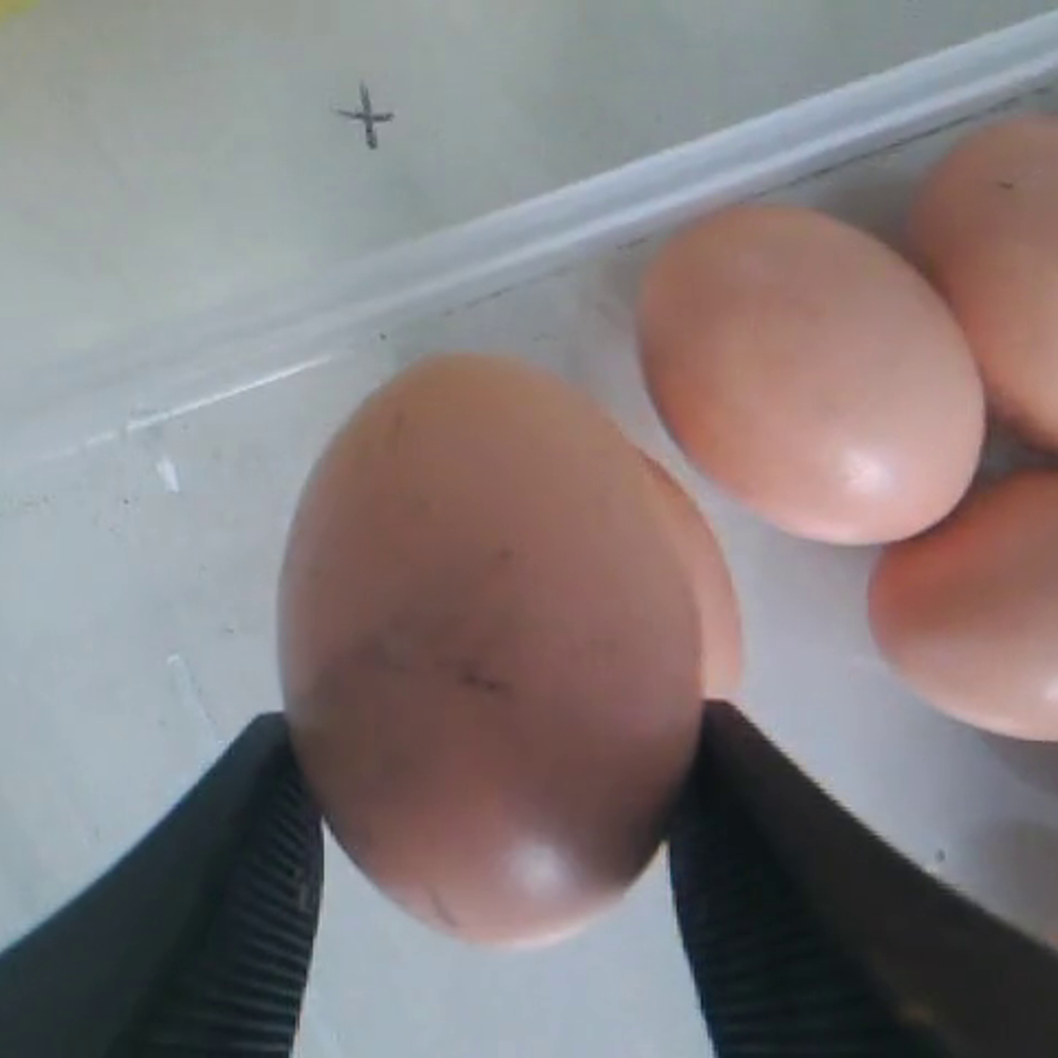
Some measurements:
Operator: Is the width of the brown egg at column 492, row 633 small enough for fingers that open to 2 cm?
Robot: No
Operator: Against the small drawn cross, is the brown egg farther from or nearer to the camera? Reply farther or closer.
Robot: closer
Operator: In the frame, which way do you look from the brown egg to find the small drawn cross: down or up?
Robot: up
